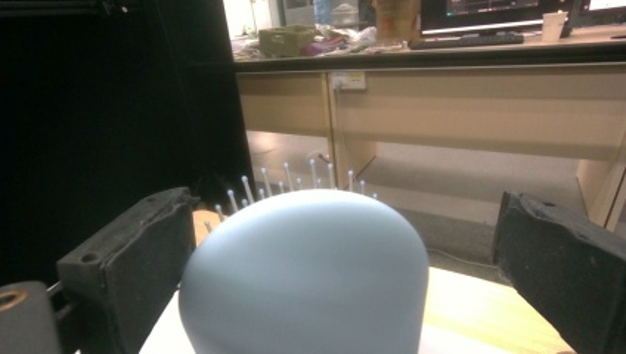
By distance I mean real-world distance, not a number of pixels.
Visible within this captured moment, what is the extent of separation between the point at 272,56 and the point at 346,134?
58.0cm

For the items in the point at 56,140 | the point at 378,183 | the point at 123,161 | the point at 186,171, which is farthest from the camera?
the point at 378,183

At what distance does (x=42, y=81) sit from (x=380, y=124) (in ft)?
4.498

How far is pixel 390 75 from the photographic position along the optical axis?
4.913 ft

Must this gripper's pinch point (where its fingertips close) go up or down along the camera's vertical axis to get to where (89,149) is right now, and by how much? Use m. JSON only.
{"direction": "up", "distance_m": 0.099}

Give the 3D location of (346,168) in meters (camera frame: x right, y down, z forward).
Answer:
(0.197, -0.046, 1.879)

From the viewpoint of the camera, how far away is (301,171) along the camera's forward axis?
213.7cm

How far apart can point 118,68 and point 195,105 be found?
0.990ft

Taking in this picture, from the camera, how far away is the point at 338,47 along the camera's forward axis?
1617 mm

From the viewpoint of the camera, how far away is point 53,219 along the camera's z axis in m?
1.012

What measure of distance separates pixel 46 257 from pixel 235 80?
86.5 cm

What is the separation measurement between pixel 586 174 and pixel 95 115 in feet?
7.048

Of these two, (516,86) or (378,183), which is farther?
(378,183)

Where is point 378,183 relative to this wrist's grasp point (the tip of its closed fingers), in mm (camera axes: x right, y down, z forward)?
(388, 35, 1814)

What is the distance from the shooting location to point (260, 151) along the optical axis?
8.357ft

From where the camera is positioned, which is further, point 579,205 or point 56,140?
point 579,205

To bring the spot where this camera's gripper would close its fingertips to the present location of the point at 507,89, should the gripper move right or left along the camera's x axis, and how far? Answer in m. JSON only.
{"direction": "right", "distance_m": 0.786}

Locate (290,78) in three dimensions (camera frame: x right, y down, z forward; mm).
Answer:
(-119, -519, 1701)

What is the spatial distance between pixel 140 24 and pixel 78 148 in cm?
51.0

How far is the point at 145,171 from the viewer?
128.9cm

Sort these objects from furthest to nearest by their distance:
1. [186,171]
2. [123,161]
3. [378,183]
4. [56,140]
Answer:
1. [378,183]
2. [186,171]
3. [123,161]
4. [56,140]

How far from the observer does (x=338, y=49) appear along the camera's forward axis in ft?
5.268

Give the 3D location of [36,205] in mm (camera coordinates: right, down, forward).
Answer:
(-841, 88, 969)

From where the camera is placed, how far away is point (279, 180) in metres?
2.046

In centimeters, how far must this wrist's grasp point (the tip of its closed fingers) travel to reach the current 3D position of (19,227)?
120.6

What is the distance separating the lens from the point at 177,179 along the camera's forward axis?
1.423m

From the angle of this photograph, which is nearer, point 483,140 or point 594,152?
point 594,152
